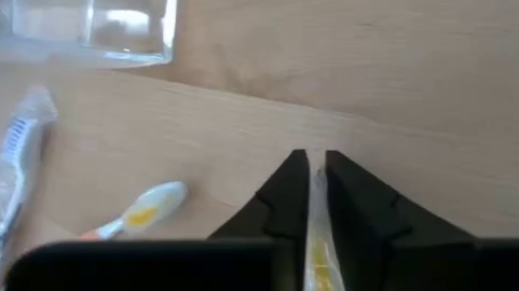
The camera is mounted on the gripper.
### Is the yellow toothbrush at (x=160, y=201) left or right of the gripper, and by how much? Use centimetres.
Left 6.3 cm

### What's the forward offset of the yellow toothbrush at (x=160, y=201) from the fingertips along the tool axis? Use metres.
0.025 m

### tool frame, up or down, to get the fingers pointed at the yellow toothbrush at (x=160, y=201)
Down

